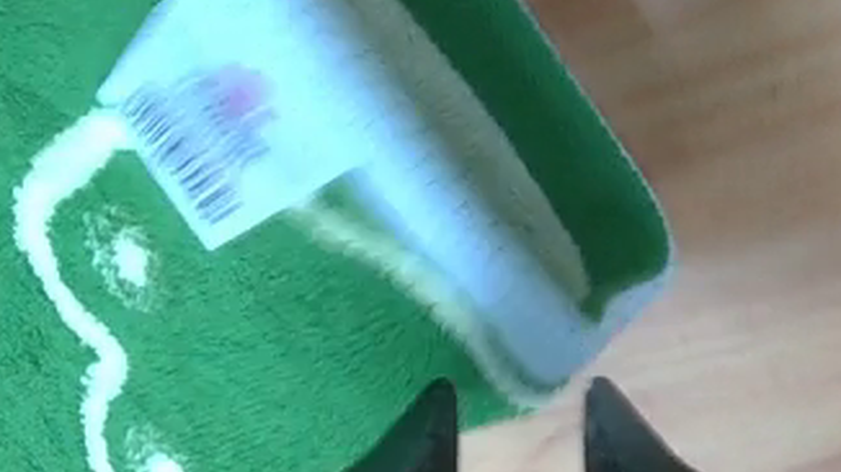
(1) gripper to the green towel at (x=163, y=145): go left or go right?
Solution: left
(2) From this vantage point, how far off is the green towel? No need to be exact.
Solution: ~141 millimetres
